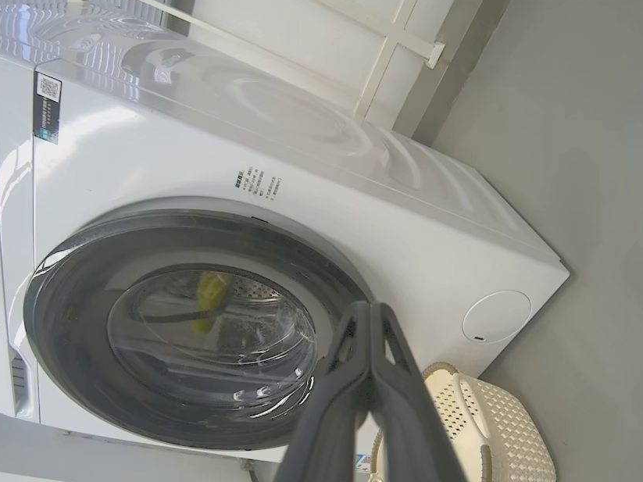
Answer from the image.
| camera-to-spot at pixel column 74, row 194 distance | 43.5 centimetres. |
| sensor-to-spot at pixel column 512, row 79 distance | 84.5 centimetres. |
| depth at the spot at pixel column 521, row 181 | 70.9 centimetres. |
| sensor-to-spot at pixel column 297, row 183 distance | 43.4 centimetres. |
